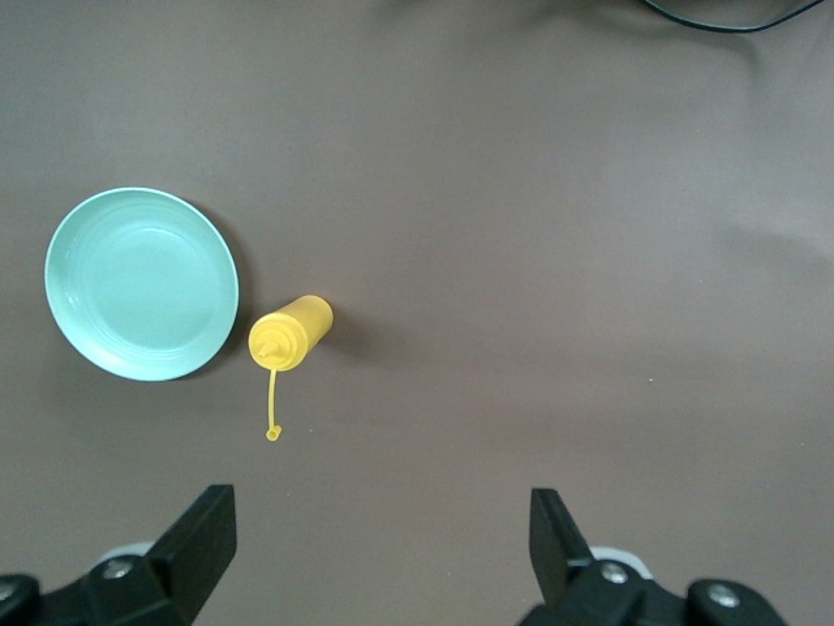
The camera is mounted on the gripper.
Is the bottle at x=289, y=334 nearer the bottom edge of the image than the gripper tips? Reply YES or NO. NO.
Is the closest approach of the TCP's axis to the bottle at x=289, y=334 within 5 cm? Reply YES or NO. NO.
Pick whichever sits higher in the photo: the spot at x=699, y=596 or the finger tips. The finger tips.
